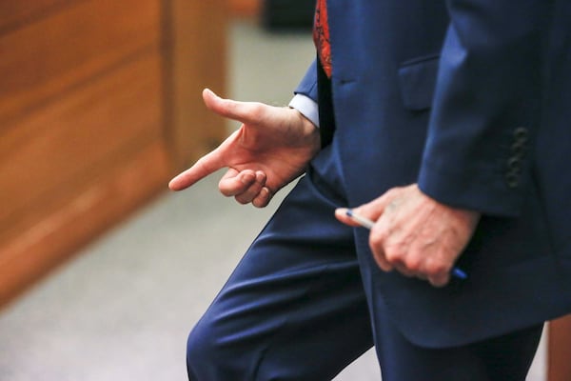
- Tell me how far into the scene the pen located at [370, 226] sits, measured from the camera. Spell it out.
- one hundred forty-eight centimetres
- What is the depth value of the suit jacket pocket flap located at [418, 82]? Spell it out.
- one hundred fifty centimetres
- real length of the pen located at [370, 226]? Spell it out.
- fourteen centimetres
